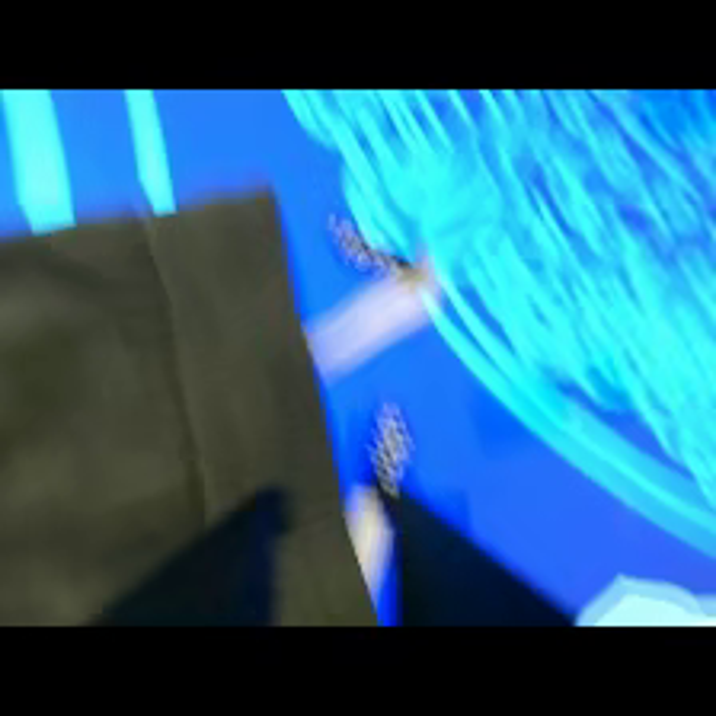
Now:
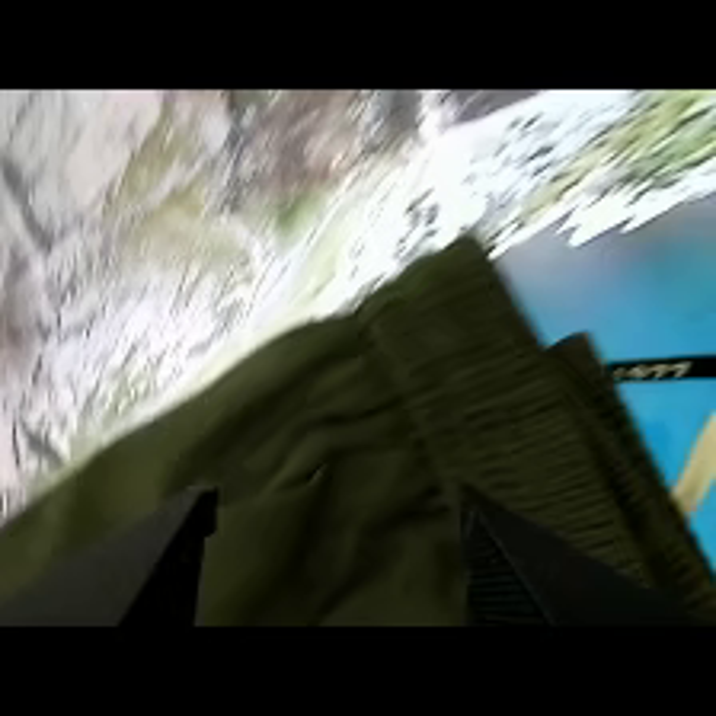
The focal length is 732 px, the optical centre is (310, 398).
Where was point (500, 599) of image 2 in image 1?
on the gripper
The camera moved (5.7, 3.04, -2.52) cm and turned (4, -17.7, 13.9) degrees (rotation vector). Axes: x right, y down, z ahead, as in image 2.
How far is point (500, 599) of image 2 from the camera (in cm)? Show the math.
Match in image 1: it moves with the camera, so can't triangulate
Depth ~ 15.9 cm
